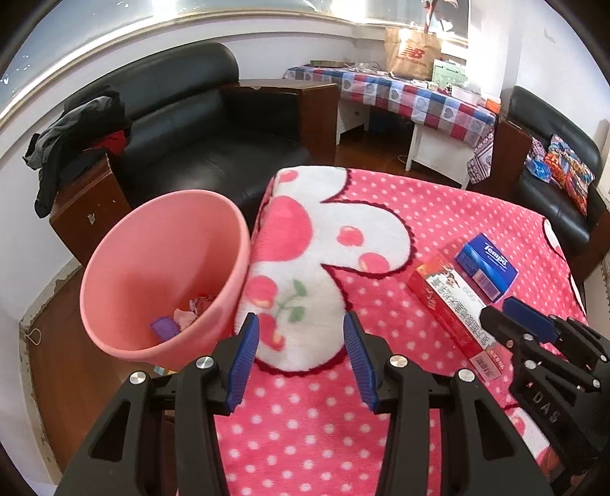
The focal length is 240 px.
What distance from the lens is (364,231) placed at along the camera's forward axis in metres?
0.27

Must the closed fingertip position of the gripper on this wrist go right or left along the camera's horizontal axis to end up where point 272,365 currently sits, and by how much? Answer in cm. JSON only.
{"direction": "left", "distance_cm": 2.4}

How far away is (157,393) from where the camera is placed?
6.1 cm

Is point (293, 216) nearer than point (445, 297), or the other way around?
point (445, 297)

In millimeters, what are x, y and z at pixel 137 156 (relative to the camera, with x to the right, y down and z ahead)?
(-623, -384, 659)

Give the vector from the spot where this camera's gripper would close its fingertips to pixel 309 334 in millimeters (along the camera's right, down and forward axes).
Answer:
(5, 30, 63)

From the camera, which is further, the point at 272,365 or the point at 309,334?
the point at 309,334

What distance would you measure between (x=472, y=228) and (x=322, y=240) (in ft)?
0.73

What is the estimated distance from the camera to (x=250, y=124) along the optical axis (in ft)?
2.64

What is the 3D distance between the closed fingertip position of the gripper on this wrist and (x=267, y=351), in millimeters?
69

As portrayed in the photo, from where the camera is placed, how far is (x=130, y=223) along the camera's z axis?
0.860ft

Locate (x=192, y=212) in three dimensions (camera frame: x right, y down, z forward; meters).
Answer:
(-0.154, -0.064, 0.297)

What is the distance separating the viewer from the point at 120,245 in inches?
10.09

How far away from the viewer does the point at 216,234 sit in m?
0.32

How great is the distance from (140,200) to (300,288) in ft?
2.16

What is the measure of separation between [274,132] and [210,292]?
62.1 cm

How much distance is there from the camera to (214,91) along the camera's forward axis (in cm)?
78.4

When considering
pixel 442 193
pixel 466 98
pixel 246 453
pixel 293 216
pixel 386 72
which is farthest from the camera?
pixel 386 72

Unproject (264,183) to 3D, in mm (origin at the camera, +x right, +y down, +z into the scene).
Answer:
(-110, -212, 631)

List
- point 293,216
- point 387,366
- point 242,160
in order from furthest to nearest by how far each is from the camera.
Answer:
1. point 242,160
2. point 293,216
3. point 387,366

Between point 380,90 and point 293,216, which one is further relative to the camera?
point 380,90

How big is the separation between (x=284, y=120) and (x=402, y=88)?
0.73 m

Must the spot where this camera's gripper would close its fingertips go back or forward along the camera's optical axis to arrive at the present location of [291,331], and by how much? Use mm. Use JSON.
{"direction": "forward", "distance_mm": 66}

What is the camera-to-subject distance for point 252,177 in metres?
0.62

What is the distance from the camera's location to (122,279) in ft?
0.85

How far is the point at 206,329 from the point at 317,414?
0.11 metres

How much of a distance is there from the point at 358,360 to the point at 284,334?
115mm
